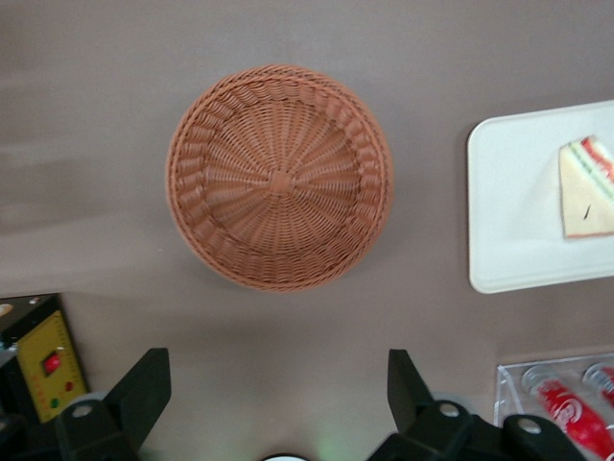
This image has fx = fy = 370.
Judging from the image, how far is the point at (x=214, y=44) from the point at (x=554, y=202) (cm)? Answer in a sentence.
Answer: distance from the point at (x=214, y=44) to the point at (x=554, y=202) is roughly 53.2 cm
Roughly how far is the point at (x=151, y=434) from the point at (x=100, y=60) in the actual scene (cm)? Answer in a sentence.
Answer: The point at (x=151, y=434) and the point at (x=100, y=60) are 60.8 cm apart.
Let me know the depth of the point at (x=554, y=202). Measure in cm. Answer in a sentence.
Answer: Looking through the camera, the point at (x=554, y=202) is about 55.3 cm away.
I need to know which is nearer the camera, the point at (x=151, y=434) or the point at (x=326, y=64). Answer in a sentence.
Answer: Of the point at (x=151, y=434) and the point at (x=326, y=64), the one in front from the camera's view is the point at (x=326, y=64).
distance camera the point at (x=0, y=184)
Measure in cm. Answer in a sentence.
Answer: The camera sees the point at (x=0, y=184) at a depth of 52.4 cm.
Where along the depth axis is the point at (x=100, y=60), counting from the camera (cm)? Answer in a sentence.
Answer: The distance from the camera to the point at (x=100, y=60) is 48.1 cm.
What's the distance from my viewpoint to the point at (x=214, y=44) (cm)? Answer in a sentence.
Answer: In this image, the depth of the point at (x=214, y=44) is roughly 48.0 cm.
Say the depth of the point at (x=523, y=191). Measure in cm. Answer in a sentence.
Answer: The distance between the lens and the point at (x=523, y=191) is 54.7 cm.
